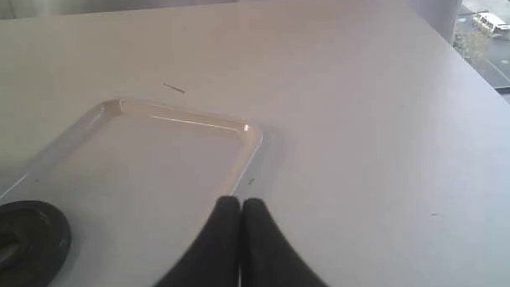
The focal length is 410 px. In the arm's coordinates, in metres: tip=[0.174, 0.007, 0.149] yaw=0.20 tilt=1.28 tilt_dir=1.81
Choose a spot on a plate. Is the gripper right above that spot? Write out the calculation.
Plate: at (12, 253)
Spot straight below the gripper: below the image
Gap right in the image ≈ -0.188 m
Gap up in the image ≈ 0.110 m
Image right, in the arm's axes = (cos(yaw), sin(yaw)) = (cos(0.20), sin(0.20)) = (0.980, 0.199)
Image up, in the arm's axes = (-sin(yaw), cos(yaw)) = (-0.199, 0.980)
Move = gap right × image right + gap up × image up = -0.188 × (0.980, 0.199) + 0.110 × (-0.199, 0.980) = (-0.206, 0.070) m
Goal = tip + move = (0.174, 0.007) + (-0.206, 0.070) = (-0.032, 0.077) m
Distance to move = √((-0.206)² + 0.070²) = 0.218 m
Lined up (within 0.02 m)? 0.218 ≥ 0.02, so no
